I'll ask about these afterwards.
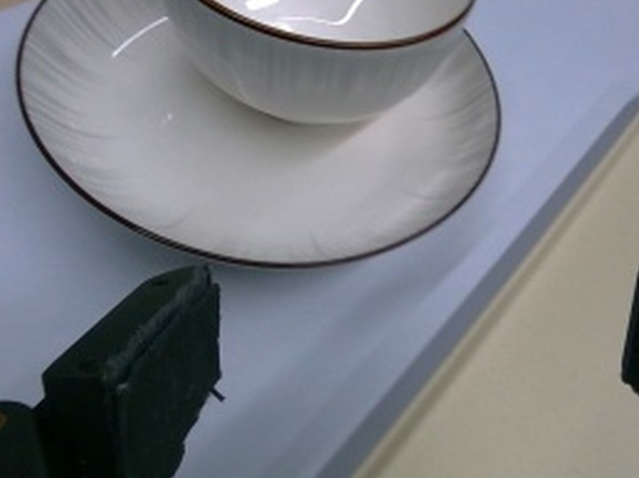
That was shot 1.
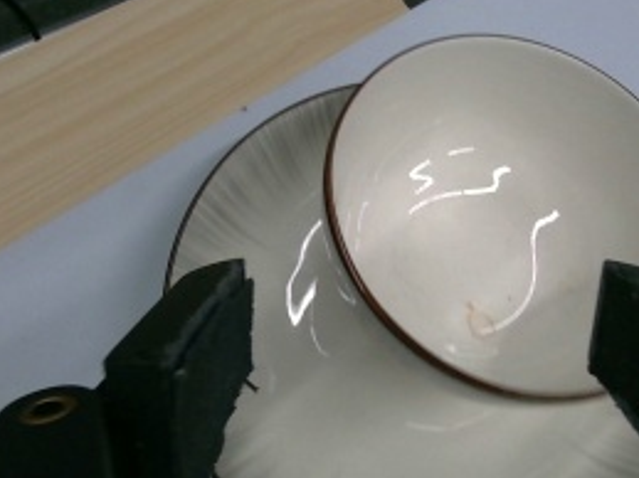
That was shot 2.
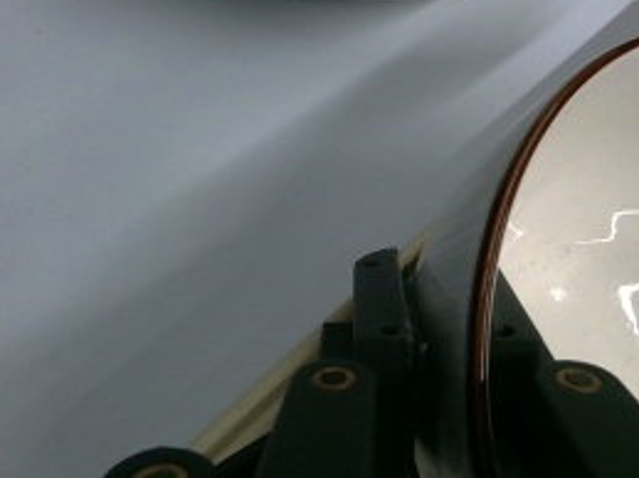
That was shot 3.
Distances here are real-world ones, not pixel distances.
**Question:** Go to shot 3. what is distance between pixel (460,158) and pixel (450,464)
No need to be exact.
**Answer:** 95 millimeters

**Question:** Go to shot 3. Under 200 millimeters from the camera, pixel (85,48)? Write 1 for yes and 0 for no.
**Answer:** 1

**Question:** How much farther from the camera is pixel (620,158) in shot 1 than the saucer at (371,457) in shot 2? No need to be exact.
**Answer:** 81 millimeters

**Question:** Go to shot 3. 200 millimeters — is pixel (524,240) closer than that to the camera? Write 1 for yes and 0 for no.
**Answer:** 1

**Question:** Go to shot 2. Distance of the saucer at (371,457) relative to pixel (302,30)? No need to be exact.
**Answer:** 213 millimeters

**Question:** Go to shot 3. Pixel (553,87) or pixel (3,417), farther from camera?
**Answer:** pixel (553,87)

